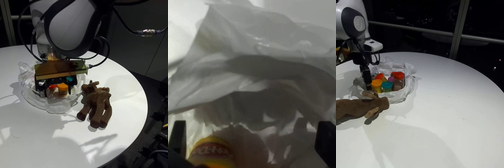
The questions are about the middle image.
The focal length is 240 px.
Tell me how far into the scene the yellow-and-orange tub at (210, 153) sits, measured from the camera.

6 in

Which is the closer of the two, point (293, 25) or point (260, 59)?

point (260, 59)

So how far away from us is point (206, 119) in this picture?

7 in

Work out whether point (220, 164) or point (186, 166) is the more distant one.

point (220, 164)

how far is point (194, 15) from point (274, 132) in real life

4 in

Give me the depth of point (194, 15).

7 in

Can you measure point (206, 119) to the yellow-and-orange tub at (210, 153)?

1 in

